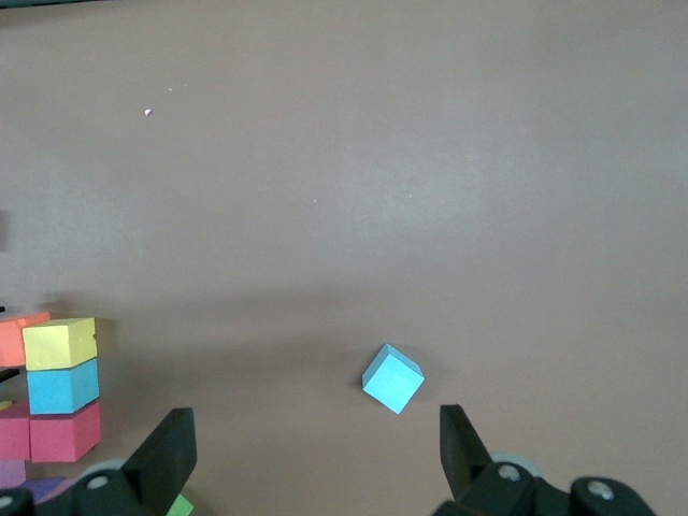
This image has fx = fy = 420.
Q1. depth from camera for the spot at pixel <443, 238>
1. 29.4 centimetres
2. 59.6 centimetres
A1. 2. 59.6 centimetres

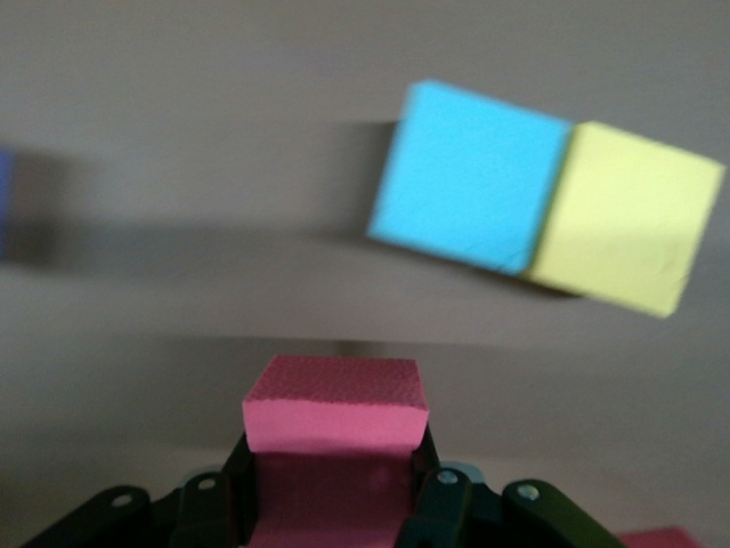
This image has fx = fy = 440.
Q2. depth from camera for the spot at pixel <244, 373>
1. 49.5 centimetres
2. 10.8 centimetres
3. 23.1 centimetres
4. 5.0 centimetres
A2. 3. 23.1 centimetres

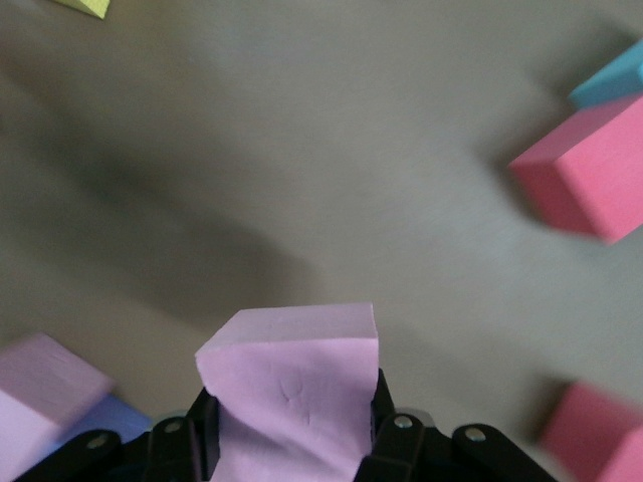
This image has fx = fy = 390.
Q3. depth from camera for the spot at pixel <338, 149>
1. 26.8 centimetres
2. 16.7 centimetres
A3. 1. 26.8 centimetres

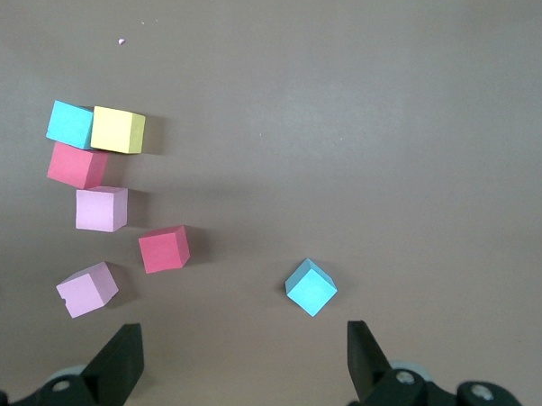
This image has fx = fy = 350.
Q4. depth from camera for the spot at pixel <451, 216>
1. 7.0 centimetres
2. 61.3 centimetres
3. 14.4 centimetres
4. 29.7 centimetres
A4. 2. 61.3 centimetres

